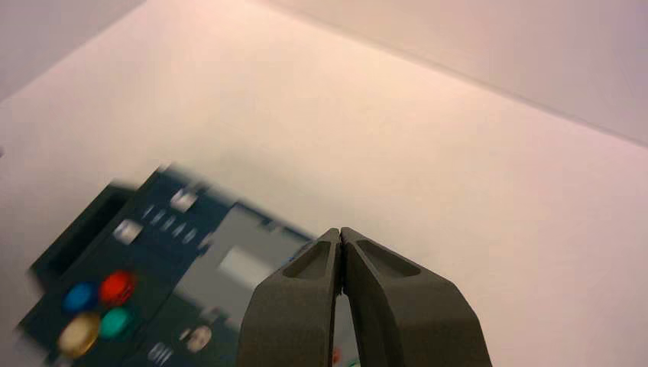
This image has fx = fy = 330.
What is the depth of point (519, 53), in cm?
49.2
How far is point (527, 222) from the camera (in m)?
0.423
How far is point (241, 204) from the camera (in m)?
0.359
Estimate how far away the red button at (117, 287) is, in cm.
34.1
